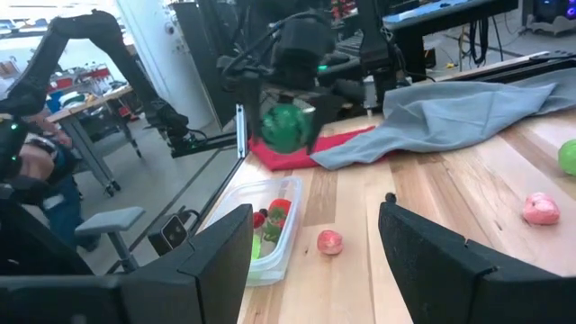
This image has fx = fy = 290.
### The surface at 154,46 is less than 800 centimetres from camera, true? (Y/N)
Y.

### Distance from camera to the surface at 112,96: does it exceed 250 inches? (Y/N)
N.

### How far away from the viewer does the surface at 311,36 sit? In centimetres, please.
I'd say 32.0 centimetres.

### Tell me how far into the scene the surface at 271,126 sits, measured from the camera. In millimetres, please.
Somewhere near 341 millimetres.

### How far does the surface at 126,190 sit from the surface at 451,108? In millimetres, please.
The distance is about 3611 millimetres.

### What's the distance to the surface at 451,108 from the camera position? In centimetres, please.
I'd estimate 54.1 centimetres.

